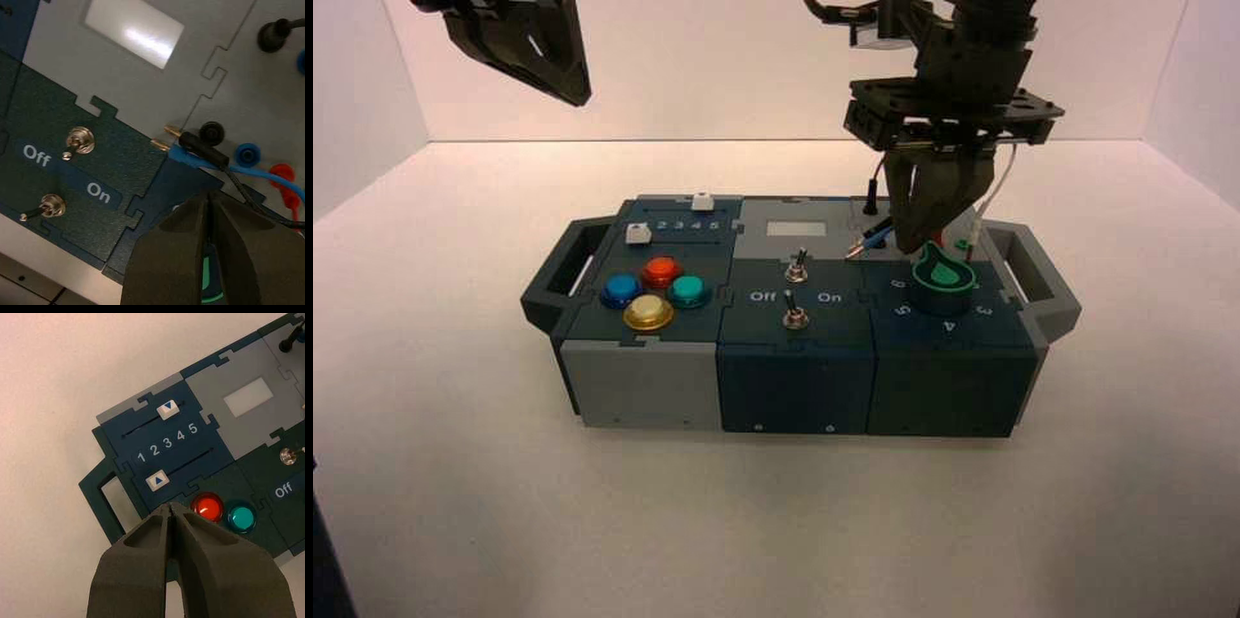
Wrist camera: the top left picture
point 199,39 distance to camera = 5.3 inches
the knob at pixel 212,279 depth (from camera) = 6.1 inches
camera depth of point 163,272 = 2.8 inches
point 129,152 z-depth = 6.6 inches
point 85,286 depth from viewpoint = 13.4 inches
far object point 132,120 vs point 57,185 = point 57,185
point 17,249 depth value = 13.8 inches
